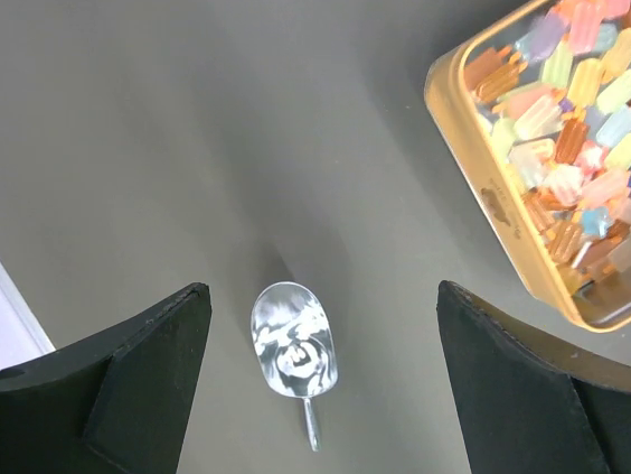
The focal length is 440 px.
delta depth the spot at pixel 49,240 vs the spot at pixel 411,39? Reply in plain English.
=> Roughly 0.086 metres.
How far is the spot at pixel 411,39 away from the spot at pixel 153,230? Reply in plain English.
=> Estimated: 0.250 metres.
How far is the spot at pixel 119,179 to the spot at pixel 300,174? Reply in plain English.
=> That's roughly 0.153 metres.
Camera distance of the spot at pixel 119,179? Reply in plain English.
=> About 0.361 metres.
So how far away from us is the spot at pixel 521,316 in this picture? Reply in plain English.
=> About 0.338 metres.
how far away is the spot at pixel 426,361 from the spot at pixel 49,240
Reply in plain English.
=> Straight line: 0.344 metres.
